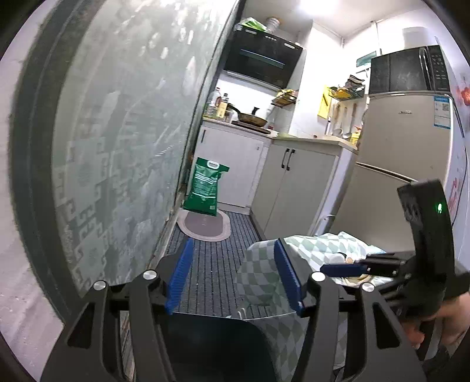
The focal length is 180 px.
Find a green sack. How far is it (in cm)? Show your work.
Location: (201, 199)
Edges: (199, 212), (213, 161)
Size in pixels = sqrt((213 - 199)^2 + (212 - 161)^2) = 53 px
Real size ≈ 41.5 cm
Distance from the camera = focal length * real size / size in pixels = 180 * 41.5 / 53 = 140.9 cm
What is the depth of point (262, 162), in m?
1.483
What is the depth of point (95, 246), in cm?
18.9
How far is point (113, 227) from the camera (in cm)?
24.9
